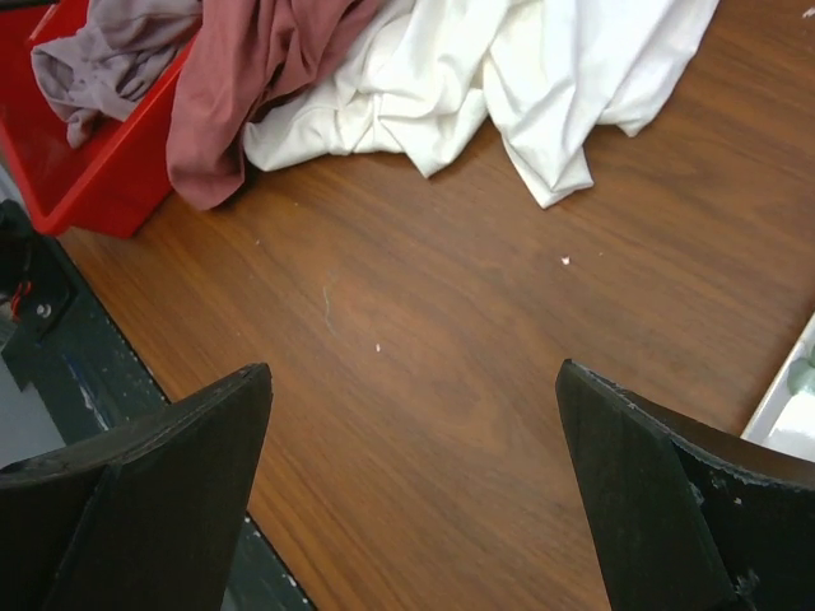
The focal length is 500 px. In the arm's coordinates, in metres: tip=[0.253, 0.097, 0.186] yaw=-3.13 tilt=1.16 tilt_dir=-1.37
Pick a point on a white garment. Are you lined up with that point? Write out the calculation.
White garment: at (553, 69)
Where the gripper would land if lowered straight down: (533, 406)
Error right in the picture ≈ 0.033 m
Error up in the picture ≈ 0.196 m
Picture right, in the arm's axes = (cos(yaw), sin(yaw)) = (cos(-3.13), sin(-3.13)) = (-1.000, -0.012)
Picture up, in the arm's axes = (-sin(yaw), cos(yaw)) = (0.012, -1.000)
Move = error right × picture right + error up × picture up = 0.033 × (-1.000, -0.012) + 0.196 × (0.012, -1.000) = (-0.031, -0.196) m
Target = tip + move = (0.253, 0.097) + (-0.031, -0.196) = (0.222, -0.099) m
Length of the move = √((-0.031)² + (-0.196)²) = 0.198 m
Lined up (within 0.02 m)? 0.198 ≥ 0.02, so no
